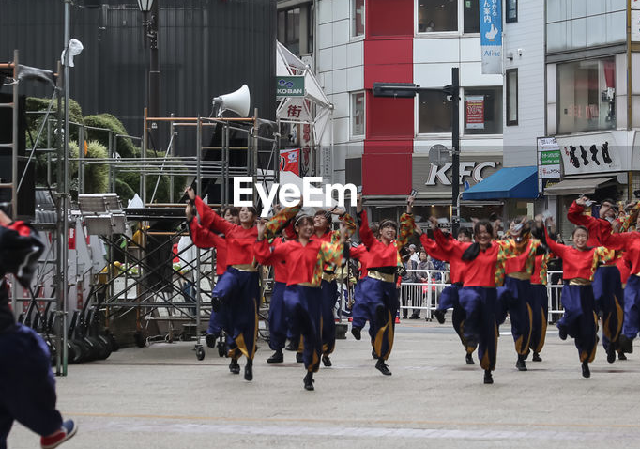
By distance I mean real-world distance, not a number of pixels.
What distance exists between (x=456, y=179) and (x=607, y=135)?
779cm

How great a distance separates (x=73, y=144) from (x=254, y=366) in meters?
7.42

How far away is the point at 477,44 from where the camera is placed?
58.2 metres

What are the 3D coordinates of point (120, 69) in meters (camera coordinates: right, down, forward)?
(-6.11, -4.76, 48.88)

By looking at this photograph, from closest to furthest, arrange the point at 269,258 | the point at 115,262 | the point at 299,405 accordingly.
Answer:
1. the point at 299,405
2. the point at 269,258
3. the point at 115,262

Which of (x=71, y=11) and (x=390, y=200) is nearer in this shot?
(x=71, y=11)

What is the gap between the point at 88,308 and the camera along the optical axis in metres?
21.8

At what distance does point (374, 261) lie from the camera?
21.6m

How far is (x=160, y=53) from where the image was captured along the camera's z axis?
159 ft

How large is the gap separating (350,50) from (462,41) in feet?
14.5

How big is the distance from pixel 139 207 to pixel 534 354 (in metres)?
5.68

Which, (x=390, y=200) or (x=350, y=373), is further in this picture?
(x=390, y=200)

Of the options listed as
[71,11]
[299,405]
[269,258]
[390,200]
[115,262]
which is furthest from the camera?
[390,200]

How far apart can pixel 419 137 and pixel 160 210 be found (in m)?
37.4

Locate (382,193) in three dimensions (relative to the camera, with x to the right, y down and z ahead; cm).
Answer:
(230, -116, 5844)

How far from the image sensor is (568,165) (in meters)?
44.0

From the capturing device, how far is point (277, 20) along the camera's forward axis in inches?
2317

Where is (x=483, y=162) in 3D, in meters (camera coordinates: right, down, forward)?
(5.80, -2.21, 56.12)

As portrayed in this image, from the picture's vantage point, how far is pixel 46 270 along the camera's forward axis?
19097 mm

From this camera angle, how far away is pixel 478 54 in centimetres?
5829

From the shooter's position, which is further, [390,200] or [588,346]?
[390,200]

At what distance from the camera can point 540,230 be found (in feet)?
65.0

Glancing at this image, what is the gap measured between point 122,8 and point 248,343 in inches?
1269
